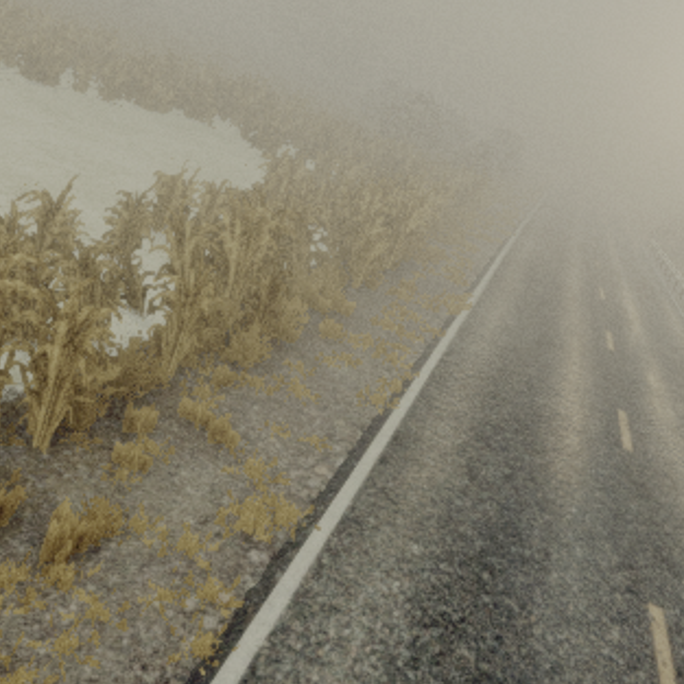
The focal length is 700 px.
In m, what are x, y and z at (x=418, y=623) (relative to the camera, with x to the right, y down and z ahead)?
(0.73, 2.46, 6.54)

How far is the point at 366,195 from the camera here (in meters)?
16.4

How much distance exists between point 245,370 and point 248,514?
3.17m

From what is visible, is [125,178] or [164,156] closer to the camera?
[125,178]

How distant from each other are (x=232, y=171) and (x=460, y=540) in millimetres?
18383

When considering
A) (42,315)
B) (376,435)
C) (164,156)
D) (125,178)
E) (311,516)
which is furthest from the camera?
(164,156)

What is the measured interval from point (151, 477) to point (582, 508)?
5.44 m

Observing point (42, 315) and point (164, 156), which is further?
point (164, 156)

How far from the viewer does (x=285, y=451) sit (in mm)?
8652

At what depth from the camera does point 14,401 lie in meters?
8.11

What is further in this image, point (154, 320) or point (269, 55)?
point (269, 55)

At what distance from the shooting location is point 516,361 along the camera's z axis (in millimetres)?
13672

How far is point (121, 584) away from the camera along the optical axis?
20.4 ft

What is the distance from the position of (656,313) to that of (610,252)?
1057cm

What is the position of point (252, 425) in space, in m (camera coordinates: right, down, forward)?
(-1.02, 0.95, 8.91)

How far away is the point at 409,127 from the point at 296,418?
34.4 metres

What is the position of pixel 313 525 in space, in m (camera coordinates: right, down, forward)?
(-0.22, 1.79, 7.41)

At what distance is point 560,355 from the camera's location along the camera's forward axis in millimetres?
14975

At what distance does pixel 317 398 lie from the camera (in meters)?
10.1

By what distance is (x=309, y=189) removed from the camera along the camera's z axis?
17.9m

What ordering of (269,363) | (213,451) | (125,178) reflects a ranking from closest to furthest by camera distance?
(213,451) → (269,363) → (125,178)
